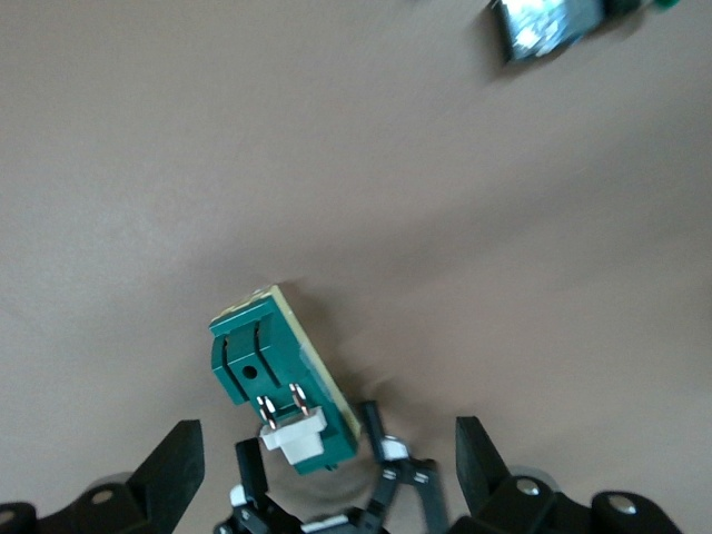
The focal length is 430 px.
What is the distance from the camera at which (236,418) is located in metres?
0.304

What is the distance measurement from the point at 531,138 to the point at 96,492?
0.243m

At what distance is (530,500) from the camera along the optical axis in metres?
0.099

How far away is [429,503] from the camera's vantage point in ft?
0.831

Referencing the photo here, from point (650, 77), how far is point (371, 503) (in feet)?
0.925

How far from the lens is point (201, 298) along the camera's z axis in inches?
10.92

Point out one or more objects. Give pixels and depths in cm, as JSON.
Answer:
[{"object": "switch", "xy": [267, 363], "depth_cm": 24.0}]

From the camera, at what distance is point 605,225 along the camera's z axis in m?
0.249

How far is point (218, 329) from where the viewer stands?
10.11 inches

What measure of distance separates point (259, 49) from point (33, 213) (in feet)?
0.574

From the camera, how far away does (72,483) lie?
332 mm

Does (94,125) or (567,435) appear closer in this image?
(94,125)

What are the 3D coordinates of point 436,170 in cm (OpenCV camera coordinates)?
(4.4, -5.6, 24.5)

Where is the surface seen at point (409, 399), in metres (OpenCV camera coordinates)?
(0.035, 0.089, 0.292)

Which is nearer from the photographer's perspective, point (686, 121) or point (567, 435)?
point (686, 121)

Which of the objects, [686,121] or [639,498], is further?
[686,121]

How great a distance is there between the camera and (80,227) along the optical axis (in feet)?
0.877

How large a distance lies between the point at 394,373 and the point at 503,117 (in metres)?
0.170
